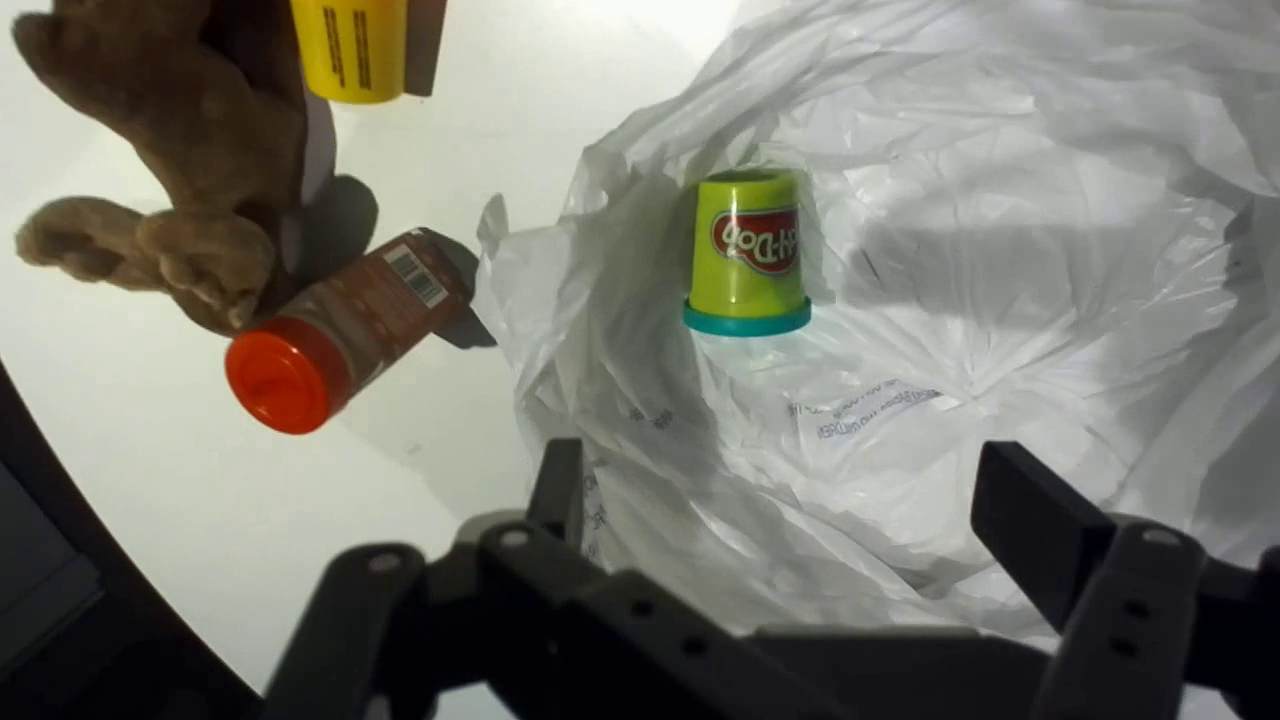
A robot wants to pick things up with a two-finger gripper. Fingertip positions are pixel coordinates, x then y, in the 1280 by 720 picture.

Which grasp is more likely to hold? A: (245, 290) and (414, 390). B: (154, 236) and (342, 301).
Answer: A

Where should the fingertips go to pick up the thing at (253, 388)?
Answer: [[236, 318], [422, 384]]

